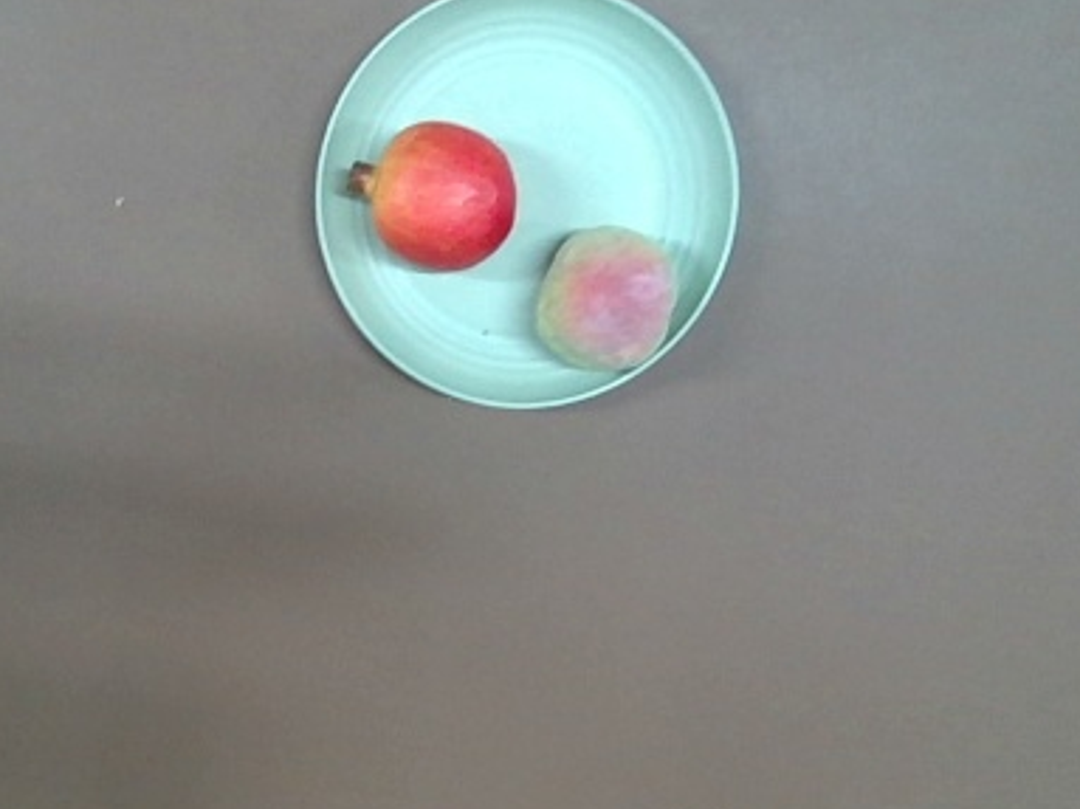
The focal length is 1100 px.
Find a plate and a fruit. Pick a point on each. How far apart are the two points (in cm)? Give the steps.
Plate: pixel (607, 119), depth ~ 59.3 cm
Fruit: pixel (438, 190), depth ~ 53.7 cm
Difference in the image plane ~ 10.6 cm
Depth difference = 59.3 - 53.7 = 5.6 cm
Distance = sqrt(difference in the image plane**2 + depth difference**2) = sqrt(10.6**2 + 5.6**2) = 12.0 cm
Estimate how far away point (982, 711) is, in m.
0.64
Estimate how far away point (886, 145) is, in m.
0.58
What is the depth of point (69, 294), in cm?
63.9
